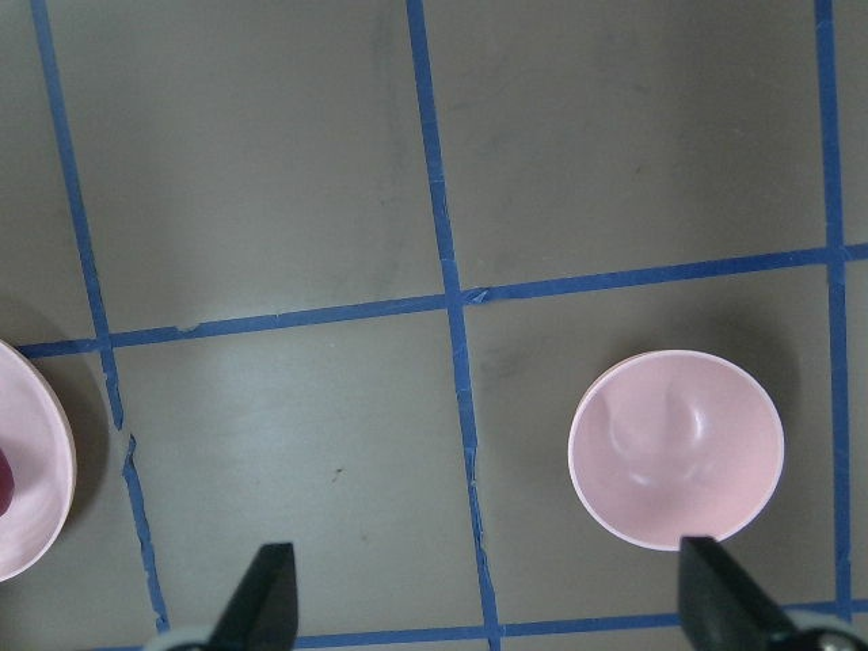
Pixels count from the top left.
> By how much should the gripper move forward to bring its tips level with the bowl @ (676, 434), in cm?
24.3 cm
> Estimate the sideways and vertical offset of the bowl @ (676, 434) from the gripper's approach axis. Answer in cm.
Right by 13.9 cm; down by 3.6 cm
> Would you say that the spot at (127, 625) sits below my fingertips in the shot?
Yes
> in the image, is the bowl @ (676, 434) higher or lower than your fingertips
Higher
